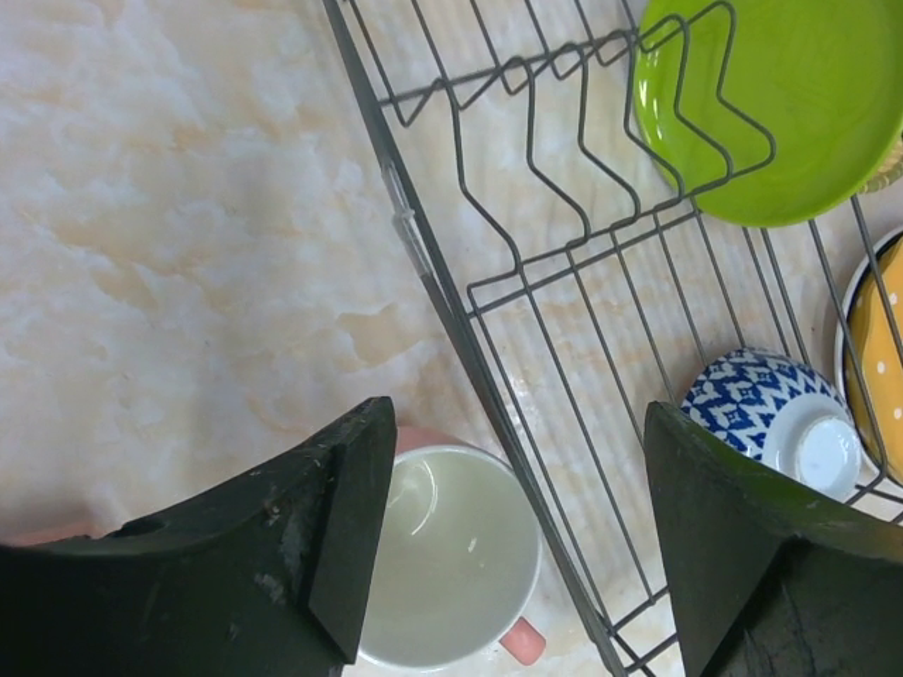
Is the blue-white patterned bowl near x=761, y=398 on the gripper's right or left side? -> Right
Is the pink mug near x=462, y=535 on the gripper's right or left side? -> Left
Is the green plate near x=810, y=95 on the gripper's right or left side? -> Right
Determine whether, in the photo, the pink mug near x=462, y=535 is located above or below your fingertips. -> Below
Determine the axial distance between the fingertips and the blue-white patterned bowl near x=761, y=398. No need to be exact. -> 4 inches
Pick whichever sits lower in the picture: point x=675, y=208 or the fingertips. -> The fingertips
